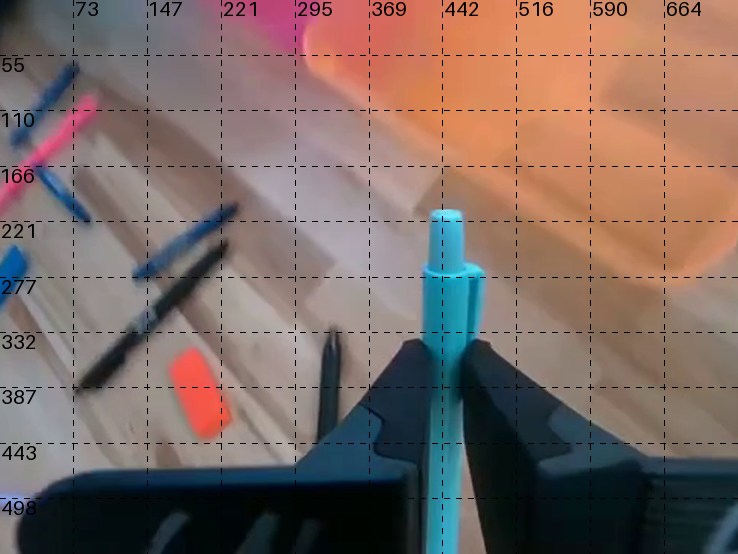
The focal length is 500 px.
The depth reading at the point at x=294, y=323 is 28 centimeters.
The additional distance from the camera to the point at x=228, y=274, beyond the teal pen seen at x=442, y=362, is 20 centimeters.
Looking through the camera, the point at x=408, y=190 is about 26 centimeters away.
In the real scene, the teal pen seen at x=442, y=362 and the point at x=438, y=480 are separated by 3 centimeters, point to point.
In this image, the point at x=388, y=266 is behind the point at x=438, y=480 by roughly 15 centimeters.
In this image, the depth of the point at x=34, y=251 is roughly 39 centimeters.
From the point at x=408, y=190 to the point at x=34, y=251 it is 31 centimeters.
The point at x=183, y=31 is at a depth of 37 centimeters.
